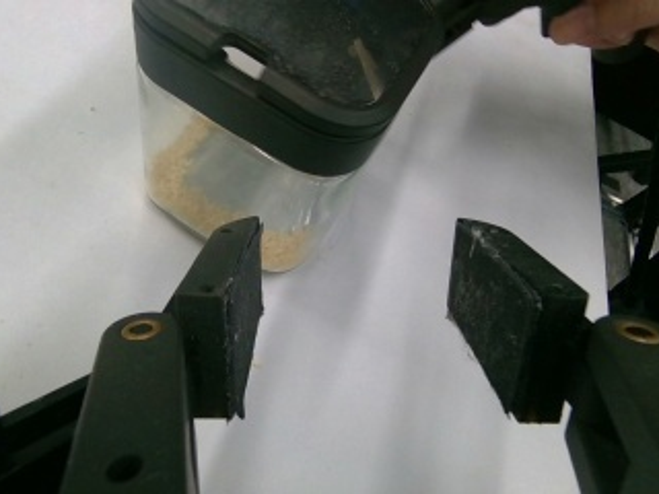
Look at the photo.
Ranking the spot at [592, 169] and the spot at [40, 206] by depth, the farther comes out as the spot at [592, 169].
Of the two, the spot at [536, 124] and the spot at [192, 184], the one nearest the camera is the spot at [192, 184].
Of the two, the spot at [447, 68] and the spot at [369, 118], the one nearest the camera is the spot at [369, 118].
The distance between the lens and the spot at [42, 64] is 0.19 m.
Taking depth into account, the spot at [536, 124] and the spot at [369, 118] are 0.20 m apart.
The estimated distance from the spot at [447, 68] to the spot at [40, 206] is 0.23 m.
